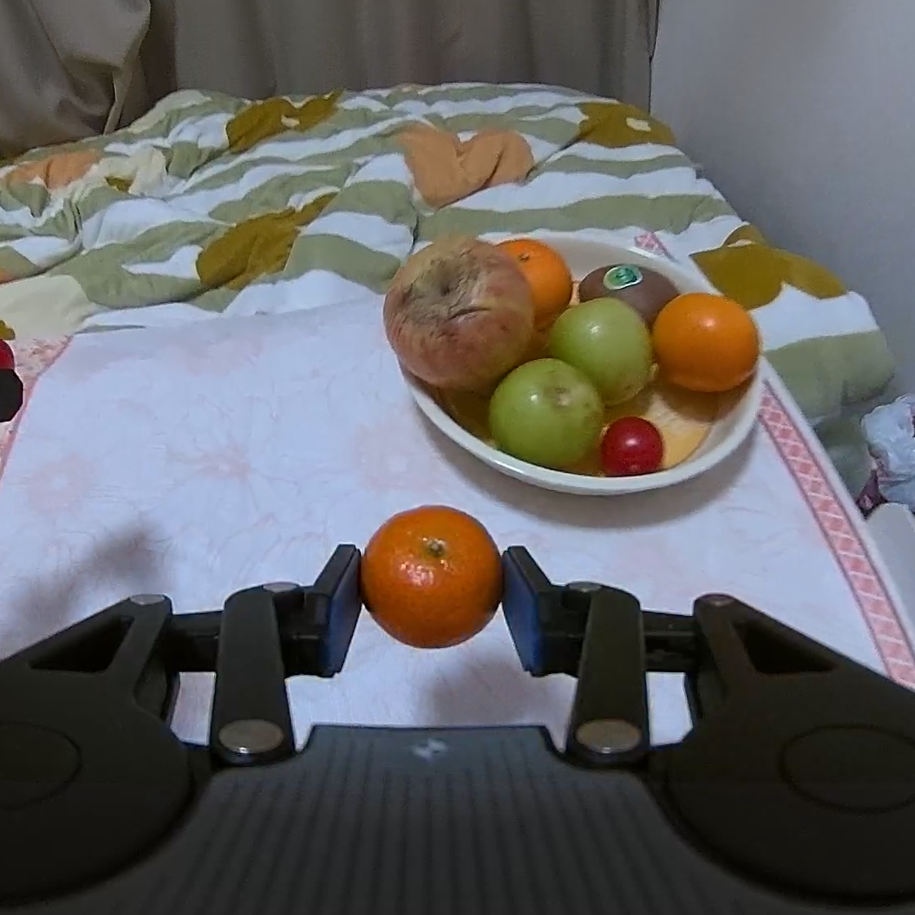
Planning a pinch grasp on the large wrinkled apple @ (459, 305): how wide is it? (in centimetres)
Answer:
6.8
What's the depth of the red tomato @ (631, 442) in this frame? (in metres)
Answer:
0.272
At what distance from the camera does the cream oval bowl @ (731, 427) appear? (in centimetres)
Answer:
27.8
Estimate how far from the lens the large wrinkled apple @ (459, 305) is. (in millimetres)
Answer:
259
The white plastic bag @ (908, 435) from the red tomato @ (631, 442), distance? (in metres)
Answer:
0.640
